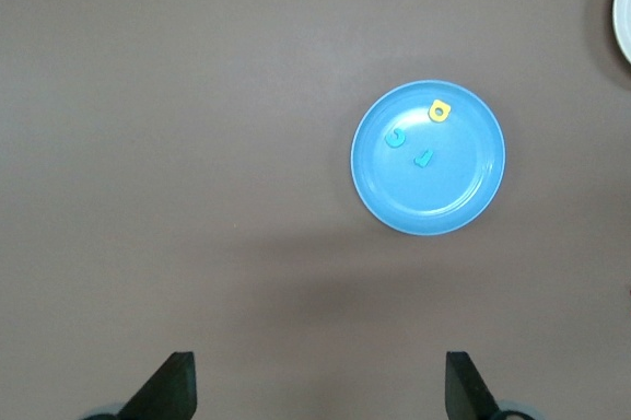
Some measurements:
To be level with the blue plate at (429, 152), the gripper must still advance forty centimetres.
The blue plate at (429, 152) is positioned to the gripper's right.
